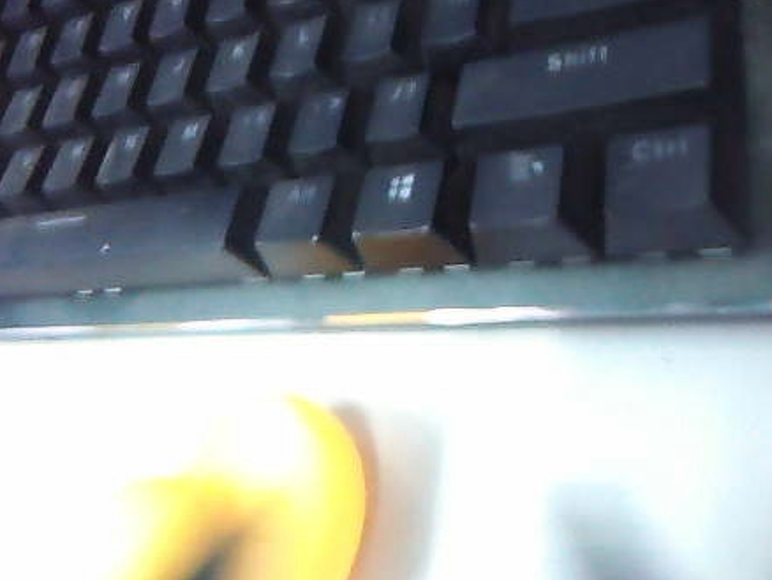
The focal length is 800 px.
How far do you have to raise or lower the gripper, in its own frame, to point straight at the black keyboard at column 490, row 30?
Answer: Up 28 mm
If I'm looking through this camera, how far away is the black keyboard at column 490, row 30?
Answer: 151 mm
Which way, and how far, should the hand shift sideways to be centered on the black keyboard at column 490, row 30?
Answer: Right 8 mm
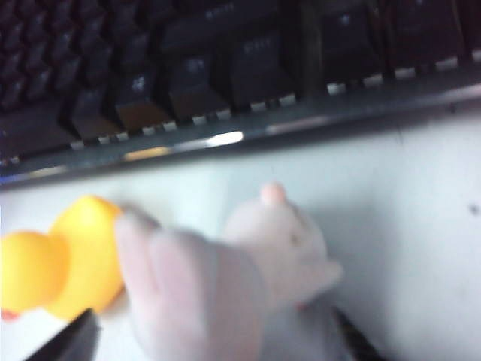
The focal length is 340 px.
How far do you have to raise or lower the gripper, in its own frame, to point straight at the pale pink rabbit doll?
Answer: Up 29 mm
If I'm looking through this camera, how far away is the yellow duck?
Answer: 125 mm
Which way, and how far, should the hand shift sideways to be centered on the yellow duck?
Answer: Left 57 mm
